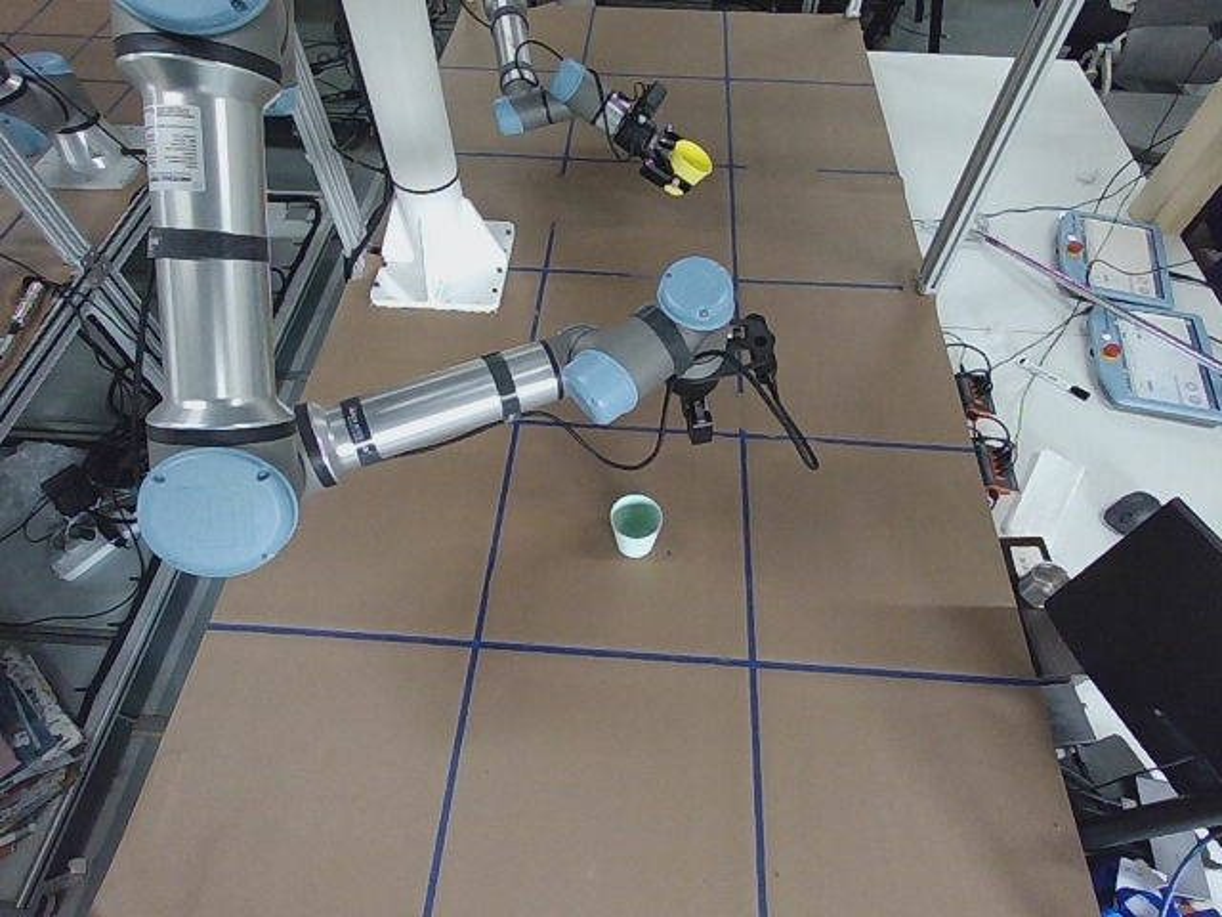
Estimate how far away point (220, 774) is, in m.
0.92
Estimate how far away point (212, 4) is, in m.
0.50
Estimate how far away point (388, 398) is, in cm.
76.7
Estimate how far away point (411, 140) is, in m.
1.19
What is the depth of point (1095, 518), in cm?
126.2
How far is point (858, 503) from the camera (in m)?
1.16
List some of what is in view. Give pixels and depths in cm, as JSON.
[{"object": "black computer mouse", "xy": [1125, 511], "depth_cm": 123.2}, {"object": "aluminium frame post", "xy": [1051, 33], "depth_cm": 101.5}, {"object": "stack of magazines", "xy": [41, 746], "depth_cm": 151.8}, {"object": "black laptop", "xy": [1144, 625], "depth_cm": 83.0}]
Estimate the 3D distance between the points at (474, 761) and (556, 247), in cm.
103.1
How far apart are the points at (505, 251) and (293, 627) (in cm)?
84.8
